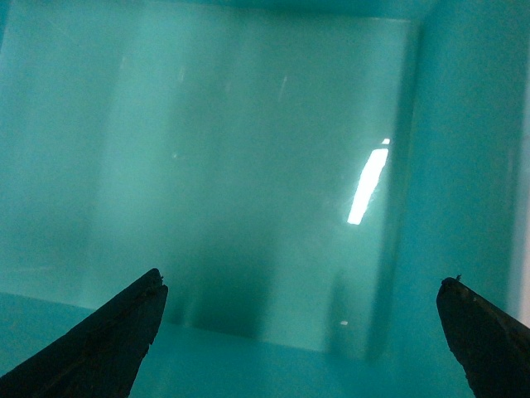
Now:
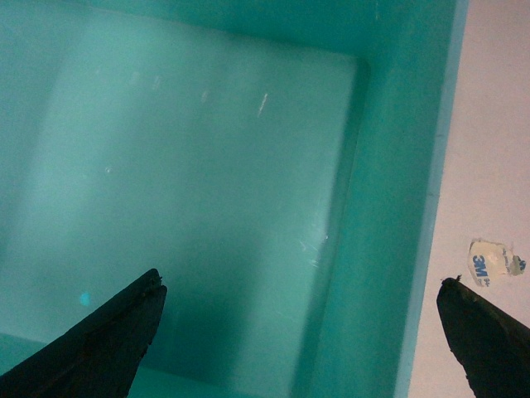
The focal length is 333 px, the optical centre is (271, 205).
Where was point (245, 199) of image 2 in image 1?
[308, 171]
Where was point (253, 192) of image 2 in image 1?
[315, 165]
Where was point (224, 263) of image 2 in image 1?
[294, 233]
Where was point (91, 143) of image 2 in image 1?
[157, 132]
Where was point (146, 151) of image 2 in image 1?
[210, 135]
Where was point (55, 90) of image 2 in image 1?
[118, 87]
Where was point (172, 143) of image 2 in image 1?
[233, 125]
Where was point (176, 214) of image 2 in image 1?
[244, 191]
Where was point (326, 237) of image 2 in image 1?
[389, 201]
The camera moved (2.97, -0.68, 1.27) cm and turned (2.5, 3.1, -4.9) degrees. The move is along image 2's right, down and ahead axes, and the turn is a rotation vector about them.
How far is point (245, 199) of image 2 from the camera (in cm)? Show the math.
Same point in image 1: (308, 171)
Lens distortion: small
Corrected for the turn = (308, 171) rotated by (-2.5, -3.1, 4.9) degrees = (292, 188)
Disparity in x = 292 − 245 = 47 px
Pixels from centre = 292 − 271 = 21 px
Depth = (focal length × move right − pixels from centre × move ahead) / disparity = (333 × 2.97 − 21 × 1.27) / 47 = (989.01 − 26.67) / 47 = 962.34 / 47 = 20.5 cm
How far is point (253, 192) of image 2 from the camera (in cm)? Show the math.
Same point in image 1: (315, 165)
Lens distortion: small
Corrected for the turn = (315, 165) rotated by (-2.5, -3.1, 4.9) degrees = (299, 183)
Disparity in x = 299 − 253 = 46 px
Pixels from centre = 299 − 271 = 28 px
Depth = (focal length × move right − pixels from centre × move ahead) / disparity = (333 × 2.97 − 28 × 1.27) / 46 = (989.01 − 35.56) / 46 = 953.45 / 46 = 20.7 cm
